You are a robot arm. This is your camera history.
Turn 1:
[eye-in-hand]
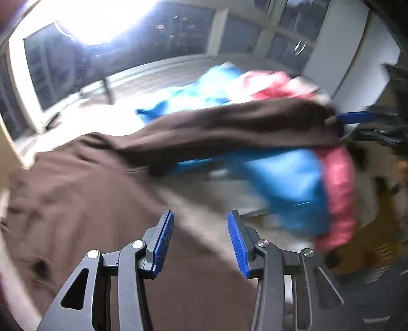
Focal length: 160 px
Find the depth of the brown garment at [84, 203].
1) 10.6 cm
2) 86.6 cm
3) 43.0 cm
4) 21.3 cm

4

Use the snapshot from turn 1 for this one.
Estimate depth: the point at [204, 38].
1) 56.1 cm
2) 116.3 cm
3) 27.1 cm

1

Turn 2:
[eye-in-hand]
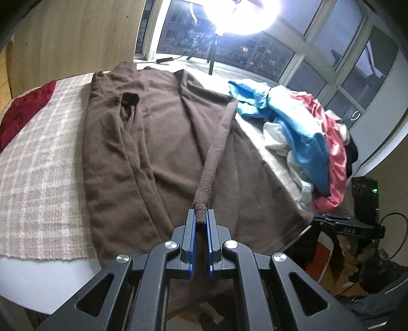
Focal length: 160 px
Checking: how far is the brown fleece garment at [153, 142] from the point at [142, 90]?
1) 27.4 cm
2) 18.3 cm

2

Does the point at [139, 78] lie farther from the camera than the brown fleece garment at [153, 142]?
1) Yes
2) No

1

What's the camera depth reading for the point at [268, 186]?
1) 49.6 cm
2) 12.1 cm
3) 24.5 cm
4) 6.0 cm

3

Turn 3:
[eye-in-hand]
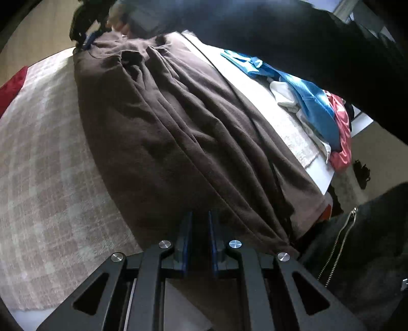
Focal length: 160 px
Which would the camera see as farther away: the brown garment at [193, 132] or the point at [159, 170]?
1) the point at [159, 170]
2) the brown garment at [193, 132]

2

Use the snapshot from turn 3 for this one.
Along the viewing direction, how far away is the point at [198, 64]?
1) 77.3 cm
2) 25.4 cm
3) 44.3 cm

2

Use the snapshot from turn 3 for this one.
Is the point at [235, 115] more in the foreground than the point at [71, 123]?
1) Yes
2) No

2

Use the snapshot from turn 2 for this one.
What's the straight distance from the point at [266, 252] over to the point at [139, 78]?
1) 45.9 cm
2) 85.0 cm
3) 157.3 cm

1

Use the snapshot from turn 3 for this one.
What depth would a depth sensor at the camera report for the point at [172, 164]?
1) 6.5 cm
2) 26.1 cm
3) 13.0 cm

3

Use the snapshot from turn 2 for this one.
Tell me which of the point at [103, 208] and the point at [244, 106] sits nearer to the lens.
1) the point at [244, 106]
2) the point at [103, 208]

2

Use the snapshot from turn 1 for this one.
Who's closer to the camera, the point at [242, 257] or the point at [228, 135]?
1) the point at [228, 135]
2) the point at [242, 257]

2

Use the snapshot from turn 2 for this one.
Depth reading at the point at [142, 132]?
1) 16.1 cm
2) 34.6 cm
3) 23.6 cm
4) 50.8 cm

3

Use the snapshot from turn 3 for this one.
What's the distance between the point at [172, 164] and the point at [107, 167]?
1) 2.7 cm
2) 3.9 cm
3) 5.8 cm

3

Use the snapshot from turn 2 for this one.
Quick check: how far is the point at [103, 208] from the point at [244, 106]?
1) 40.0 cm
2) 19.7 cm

1

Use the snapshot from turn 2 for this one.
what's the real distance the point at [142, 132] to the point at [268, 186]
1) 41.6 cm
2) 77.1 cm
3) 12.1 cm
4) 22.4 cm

4

